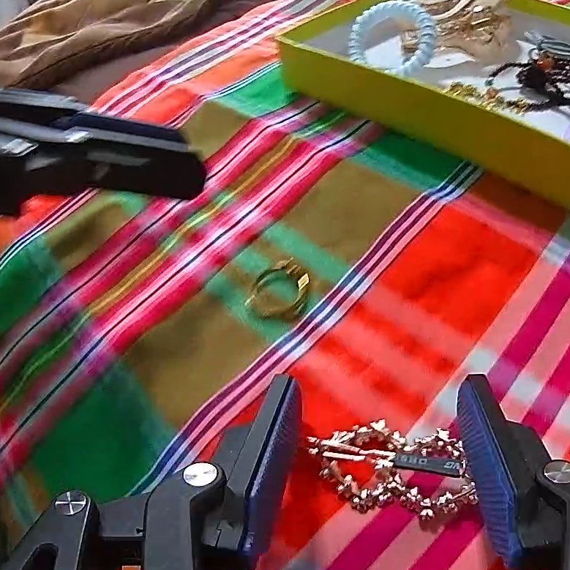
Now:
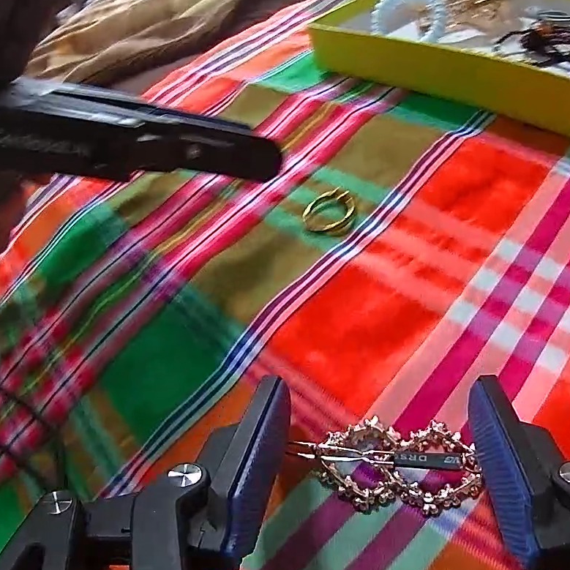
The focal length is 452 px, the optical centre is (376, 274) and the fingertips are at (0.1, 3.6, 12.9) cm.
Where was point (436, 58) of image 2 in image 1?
[417, 95]
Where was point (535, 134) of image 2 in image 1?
[525, 200]
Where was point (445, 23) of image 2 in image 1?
[433, 46]
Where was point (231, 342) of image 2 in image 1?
[163, 443]
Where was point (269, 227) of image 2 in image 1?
[209, 298]
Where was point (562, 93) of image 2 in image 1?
[558, 155]
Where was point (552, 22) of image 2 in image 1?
[555, 54]
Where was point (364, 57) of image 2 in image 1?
[336, 82]
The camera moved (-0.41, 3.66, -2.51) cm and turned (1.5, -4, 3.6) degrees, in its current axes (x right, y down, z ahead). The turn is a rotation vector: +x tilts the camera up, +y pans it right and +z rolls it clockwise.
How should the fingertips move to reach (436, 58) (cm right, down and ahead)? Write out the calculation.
In image 1: (417, 95)
Lens distortion: too large to triangulate
Depth: about 20.3 cm
Right of the camera: about 3.0 cm
Down from the camera: about -10.7 cm
From the fingertips = (right, down, depth) - fingertips = (3.0, -10.7, 20.3) - (0.1, 3.6, 12.9) = (2.9, -14.3, 7.4) cm
Would closing now pinch that exact spot? no
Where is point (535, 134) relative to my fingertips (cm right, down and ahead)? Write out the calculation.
In image 1: (525, 200)
Lens distortion: too large to triangulate
Depth: about 19.5 cm
Right of the camera: about 7.5 cm
Down from the camera: about -6.6 cm
From the fingertips = (right, down, depth) - fingertips = (7.5, -6.6, 19.5) - (0.1, 3.6, 12.9) = (7.4, -10.2, 6.6) cm
Would closing now pinch that exact spot? no
